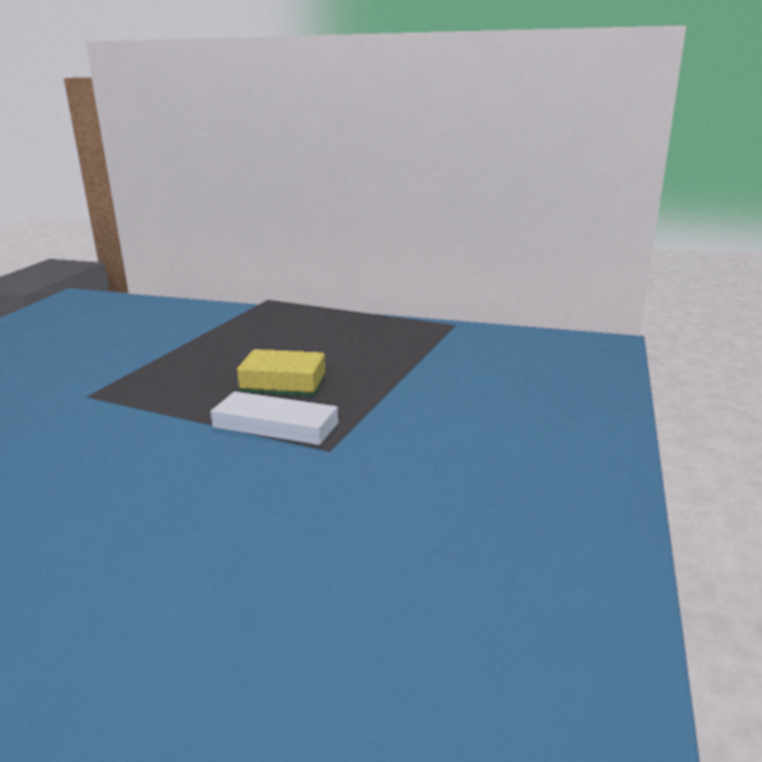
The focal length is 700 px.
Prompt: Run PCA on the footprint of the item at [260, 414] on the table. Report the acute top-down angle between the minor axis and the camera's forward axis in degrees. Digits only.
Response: 19

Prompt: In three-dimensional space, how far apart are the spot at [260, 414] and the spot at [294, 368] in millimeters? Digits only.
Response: 111

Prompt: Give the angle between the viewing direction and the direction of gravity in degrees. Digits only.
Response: 65

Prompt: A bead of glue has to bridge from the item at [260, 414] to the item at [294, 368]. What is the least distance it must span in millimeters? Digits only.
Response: 43

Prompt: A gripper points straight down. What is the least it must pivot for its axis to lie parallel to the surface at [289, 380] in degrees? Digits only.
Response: 0

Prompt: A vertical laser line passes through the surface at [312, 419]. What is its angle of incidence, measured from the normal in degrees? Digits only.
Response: 2

